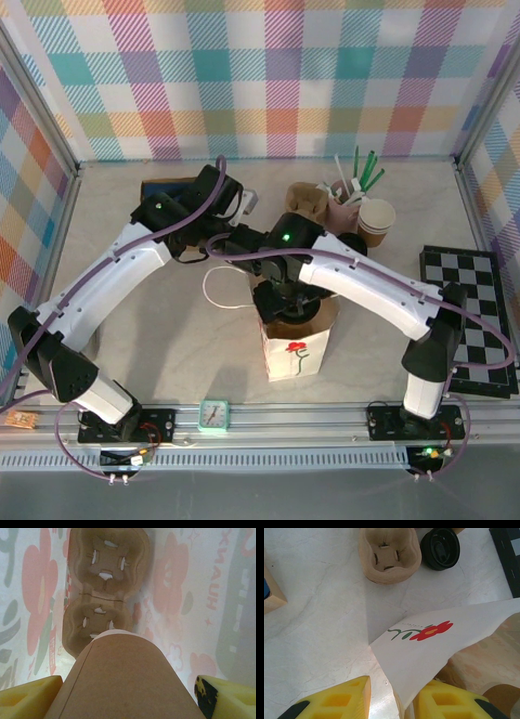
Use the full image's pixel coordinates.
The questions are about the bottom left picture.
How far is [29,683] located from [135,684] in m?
0.05

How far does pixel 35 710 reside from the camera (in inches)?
2.66

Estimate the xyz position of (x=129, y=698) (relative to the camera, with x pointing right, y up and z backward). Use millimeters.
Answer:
(1, -31, -65)

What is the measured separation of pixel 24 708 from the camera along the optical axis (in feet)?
0.20

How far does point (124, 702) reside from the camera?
0.207 ft

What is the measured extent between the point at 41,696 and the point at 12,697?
0.041 feet

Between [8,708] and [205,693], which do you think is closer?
[8,708]

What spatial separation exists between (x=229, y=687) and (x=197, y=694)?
0.073 feet

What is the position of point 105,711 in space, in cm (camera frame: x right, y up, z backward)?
(-0.8, -3.3, -5.8)

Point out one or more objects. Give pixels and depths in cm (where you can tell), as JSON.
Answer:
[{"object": "pulp cup carrier", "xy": [106, 572]}, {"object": "flower-printed paper bag", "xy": [192, 587]}, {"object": "takeout coffee", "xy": [120, 675], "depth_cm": 7.5}]

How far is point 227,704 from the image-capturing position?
0.06 metres

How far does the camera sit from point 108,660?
0.07 m

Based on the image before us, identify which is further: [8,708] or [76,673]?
[76,673]

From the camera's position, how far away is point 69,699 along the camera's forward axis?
2.43 inches

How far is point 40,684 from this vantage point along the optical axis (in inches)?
3.04

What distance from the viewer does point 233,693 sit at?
67mm
